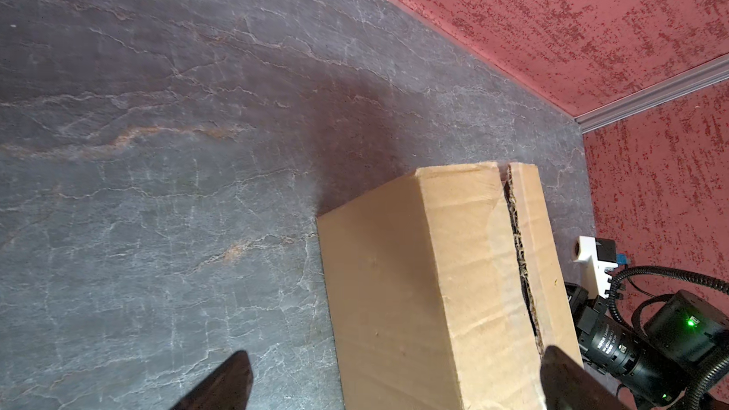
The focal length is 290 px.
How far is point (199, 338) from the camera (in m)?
0.225
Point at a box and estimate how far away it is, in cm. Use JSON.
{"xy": [432, 247], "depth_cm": 16.2}
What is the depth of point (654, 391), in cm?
32.7
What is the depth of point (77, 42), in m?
0.218
